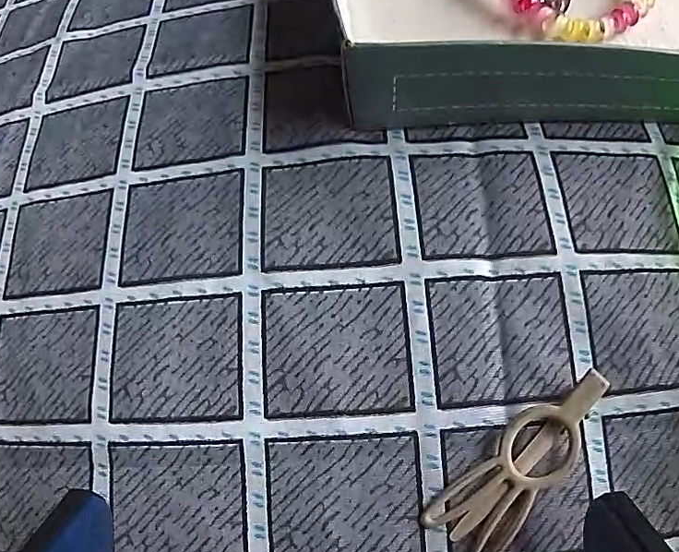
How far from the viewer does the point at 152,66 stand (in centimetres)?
19.0

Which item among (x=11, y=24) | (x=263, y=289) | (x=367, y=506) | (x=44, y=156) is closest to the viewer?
(x=367, y=506)

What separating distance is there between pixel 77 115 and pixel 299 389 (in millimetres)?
130

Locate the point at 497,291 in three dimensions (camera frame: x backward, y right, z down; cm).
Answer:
(-14.7, 4.2, 0.4)

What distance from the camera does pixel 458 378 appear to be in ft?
0.453

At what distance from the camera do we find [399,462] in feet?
0.432

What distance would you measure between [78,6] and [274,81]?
0.113 metres

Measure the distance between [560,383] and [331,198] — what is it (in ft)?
0.265

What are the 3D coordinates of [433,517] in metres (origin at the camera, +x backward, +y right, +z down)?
(-0.126, 0.022, 0.057)

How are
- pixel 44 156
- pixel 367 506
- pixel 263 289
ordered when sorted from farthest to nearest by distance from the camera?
pixel 44 156 > pixel 263 289 > pixel 367 506

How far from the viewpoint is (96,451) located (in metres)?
0.138

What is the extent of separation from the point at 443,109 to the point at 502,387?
8.1 cm

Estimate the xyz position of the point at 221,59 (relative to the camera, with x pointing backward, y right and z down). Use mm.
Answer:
(-187, -41, -77)

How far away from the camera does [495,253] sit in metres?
0.151

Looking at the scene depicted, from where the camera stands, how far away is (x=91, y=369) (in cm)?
14.7

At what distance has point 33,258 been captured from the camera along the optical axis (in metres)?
0.163

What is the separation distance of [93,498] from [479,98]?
0.465ft

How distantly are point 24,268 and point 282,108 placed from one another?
0.318ft

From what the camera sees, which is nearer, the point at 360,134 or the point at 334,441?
the point at 334,441

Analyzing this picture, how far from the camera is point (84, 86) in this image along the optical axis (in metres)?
0.191

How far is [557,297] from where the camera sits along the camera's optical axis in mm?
145

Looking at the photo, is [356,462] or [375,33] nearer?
[356,462]

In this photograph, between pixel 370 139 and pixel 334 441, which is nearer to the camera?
pixel 334 441
